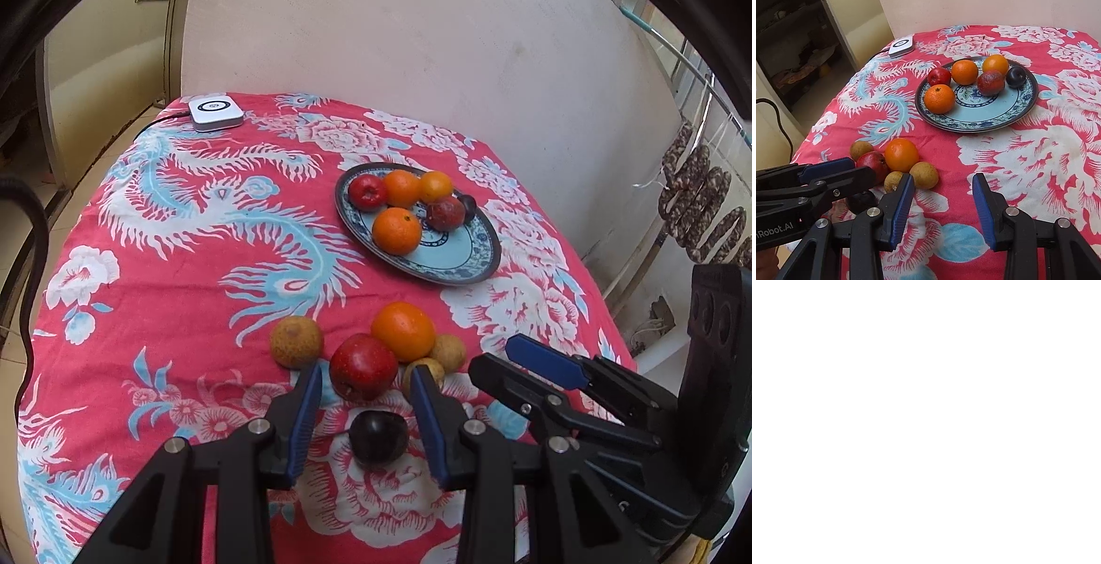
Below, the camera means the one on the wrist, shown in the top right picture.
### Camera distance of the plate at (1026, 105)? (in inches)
Estimated at 6.3 inches.

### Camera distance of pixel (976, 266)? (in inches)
Estimated at 3.8 inches.

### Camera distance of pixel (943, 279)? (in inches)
Estimated at 3.9 inches.

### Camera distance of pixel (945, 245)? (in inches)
Estimated at 4.5 inches.

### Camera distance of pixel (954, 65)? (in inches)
Estimated at 8.3 inches.

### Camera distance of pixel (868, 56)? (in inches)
Estimated at 57.7 inches.

